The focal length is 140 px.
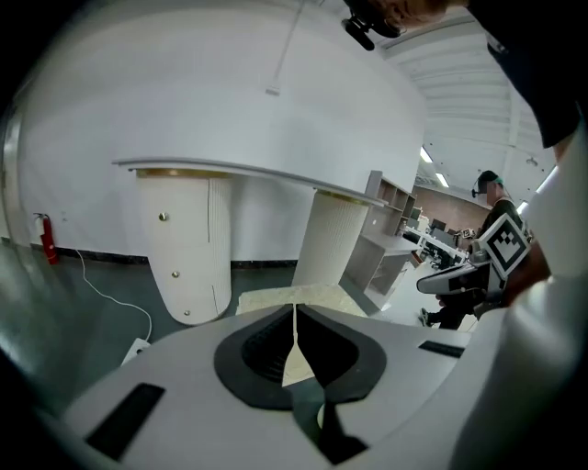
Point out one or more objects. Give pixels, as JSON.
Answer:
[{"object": "red fire extinguisher", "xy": [46, 241]}]

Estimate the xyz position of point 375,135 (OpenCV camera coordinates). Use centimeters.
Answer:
(68.9, -84.0, 89.8)

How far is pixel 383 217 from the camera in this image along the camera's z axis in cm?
129.2

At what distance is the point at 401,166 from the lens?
3.732 feet

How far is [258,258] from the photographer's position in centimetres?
102.2

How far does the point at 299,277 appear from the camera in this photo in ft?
2.520

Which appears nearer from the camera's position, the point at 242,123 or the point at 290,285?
the point at 242,123

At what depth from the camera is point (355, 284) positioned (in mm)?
1168

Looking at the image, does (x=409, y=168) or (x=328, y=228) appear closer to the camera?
(x=328, y=228)

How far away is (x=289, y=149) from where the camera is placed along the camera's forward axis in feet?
2.508

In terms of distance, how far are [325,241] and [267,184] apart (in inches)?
19.85

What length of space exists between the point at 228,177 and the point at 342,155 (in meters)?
0.846

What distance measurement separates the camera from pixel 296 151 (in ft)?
2.576

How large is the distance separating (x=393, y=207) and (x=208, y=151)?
5.497ft

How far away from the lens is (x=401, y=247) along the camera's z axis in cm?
109.4

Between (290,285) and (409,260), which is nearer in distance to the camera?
(290,285)

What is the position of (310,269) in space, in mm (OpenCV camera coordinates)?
(92, 169, 693)

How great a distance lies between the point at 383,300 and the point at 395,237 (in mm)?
776
